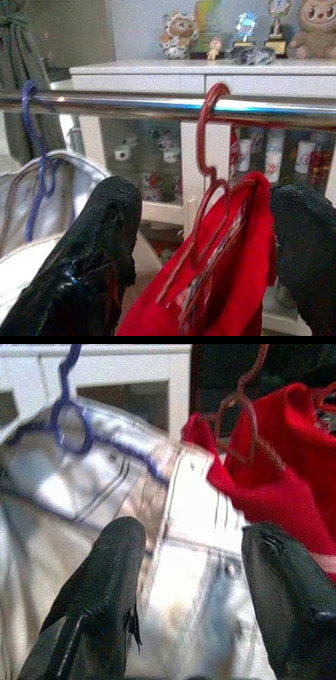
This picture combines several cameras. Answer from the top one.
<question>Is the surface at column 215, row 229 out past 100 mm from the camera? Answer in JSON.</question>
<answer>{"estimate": true}</answer>
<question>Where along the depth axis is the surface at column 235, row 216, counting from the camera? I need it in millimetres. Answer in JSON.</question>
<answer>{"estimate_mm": 284}</answer>
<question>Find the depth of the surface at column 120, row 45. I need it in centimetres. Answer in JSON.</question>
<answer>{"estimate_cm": 112.4}</answer>
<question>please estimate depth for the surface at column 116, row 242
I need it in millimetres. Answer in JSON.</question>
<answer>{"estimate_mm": 73}</answer>
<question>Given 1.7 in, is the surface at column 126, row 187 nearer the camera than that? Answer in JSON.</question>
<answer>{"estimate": false}</answer>
